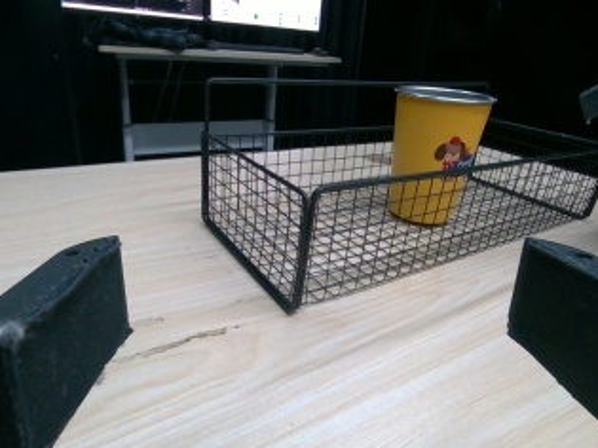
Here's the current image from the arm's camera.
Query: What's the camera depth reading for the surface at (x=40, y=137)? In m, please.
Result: 1.691 metres.
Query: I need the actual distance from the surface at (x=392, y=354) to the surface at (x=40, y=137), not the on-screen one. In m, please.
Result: 1.911 metres.
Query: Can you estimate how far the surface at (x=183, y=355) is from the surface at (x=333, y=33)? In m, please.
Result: 2.147 metres.
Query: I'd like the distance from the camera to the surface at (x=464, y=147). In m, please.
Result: 0.355 metres.
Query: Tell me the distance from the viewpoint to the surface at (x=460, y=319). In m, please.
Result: 0.258 metres.
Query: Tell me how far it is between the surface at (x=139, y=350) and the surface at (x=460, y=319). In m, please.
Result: 0.189 metres.
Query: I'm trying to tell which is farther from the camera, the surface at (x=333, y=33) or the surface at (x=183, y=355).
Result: The surface at (x=333, y=33).
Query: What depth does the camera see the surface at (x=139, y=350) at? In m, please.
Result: 0.209 metres.
